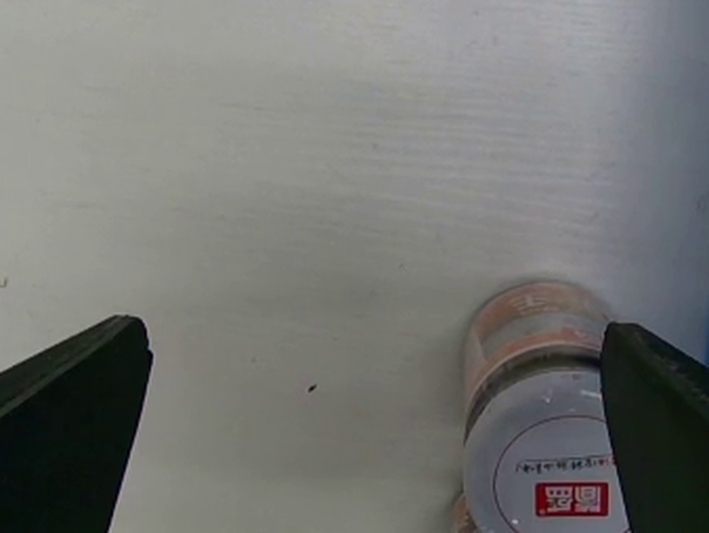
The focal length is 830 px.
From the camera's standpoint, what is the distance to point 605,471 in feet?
0.747

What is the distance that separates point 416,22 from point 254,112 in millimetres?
68

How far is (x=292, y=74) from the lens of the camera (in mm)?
300

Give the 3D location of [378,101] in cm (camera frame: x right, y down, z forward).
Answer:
(0.9, -6.0, 29.9)

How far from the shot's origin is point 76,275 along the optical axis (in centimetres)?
33.5

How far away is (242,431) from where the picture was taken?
0.347 metres

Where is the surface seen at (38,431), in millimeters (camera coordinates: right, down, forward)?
(-41, 22, 110)

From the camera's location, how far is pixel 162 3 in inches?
11.74

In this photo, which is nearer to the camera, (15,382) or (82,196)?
(15,382)

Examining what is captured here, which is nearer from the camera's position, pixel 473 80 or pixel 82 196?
pixel 473 80

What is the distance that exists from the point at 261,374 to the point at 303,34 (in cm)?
13.5

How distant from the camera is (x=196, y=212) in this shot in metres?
0.320

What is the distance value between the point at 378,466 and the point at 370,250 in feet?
0.306

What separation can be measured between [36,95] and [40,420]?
234 millimetres

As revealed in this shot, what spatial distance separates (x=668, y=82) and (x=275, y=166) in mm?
145

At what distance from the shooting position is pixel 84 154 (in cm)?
31.9

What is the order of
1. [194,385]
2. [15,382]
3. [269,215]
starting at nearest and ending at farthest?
1. [15,382]
2. [269,215]
3. [194,385]

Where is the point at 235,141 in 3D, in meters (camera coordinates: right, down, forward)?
(-0.044, -0.047, 0.310)

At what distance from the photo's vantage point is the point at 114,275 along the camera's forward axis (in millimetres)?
333

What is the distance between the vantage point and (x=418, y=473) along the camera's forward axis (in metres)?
0.342

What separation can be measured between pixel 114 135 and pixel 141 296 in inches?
2.55

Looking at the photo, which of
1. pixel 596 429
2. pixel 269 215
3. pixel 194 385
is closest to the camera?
pixel 596 429

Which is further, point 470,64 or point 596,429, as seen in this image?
point 470,64
